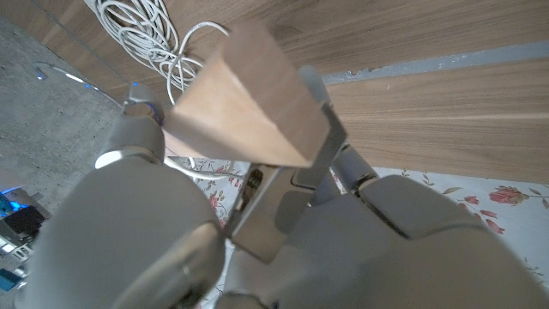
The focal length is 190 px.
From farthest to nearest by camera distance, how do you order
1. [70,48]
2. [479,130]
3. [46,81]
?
[46,81] → [70,48] → [479,130]

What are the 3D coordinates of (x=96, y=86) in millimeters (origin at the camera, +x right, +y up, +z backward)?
(-650, 251, -714)

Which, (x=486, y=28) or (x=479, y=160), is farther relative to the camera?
(x=479, y=160)

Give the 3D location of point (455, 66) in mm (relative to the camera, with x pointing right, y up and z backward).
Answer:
(229, 106, -237)

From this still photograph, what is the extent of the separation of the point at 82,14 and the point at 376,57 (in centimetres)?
58.6

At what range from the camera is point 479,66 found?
229 mm

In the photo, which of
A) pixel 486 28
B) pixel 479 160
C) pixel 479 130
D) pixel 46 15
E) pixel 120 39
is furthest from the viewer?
pixel 46 15

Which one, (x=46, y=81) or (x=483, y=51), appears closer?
(x=483, y=51)

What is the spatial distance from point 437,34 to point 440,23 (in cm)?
1.2

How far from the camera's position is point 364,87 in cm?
30.8

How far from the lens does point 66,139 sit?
662mm

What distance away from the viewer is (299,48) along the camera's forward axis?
292mm

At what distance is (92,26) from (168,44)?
0.218 m

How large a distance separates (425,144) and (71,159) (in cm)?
103.9

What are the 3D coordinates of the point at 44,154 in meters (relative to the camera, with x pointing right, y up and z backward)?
(-0.737, 0.014, -0.622)

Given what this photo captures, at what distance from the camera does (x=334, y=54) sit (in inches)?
11.06

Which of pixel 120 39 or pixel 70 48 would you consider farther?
pixel 70 48

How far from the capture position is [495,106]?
10.21 inches

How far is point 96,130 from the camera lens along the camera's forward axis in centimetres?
71.9

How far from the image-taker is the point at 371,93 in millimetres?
312

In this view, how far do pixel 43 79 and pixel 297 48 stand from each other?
0.840 m

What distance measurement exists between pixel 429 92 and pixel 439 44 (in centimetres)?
7.0

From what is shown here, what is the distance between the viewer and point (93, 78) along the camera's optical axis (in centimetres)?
66.9
